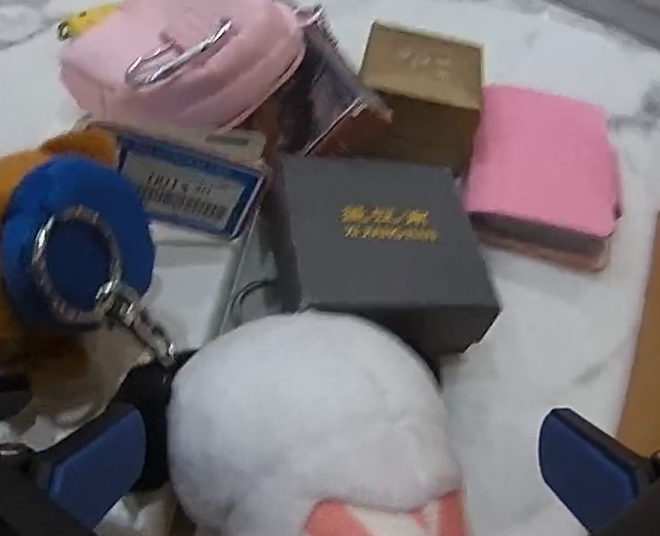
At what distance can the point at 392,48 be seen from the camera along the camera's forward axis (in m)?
0.299

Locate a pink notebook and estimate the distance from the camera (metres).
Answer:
(541, 167), 0.294 metres

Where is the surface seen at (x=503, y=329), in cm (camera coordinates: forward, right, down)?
(26.2, 7.1, 2.5)

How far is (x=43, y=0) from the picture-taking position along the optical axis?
369 millimetres

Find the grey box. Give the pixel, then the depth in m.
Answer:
[383, 246], 0.236 m

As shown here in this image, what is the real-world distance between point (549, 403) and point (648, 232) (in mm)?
126

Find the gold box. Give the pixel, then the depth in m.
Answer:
[426,89], 0.282 m

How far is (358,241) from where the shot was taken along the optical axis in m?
0.236

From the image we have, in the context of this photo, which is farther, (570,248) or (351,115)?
(570,248)

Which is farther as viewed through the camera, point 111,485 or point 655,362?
point 655,362

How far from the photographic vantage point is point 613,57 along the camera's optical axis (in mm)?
417

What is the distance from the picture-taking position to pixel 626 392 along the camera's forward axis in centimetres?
25.0

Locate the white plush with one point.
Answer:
[312,413]

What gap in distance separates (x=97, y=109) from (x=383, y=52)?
13.2cm

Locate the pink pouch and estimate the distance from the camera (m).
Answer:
[181, 62], 0.209 m

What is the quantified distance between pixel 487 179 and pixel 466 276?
0.243 feet

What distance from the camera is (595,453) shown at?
104 millimetres

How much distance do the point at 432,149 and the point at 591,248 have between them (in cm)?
8.7

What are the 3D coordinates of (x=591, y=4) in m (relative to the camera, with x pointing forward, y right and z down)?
(1.358, 0.605, -0.613)

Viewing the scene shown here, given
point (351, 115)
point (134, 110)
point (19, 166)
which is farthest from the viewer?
point (351, 115)

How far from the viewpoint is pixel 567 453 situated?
0.114 m

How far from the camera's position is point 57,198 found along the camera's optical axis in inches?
5.70
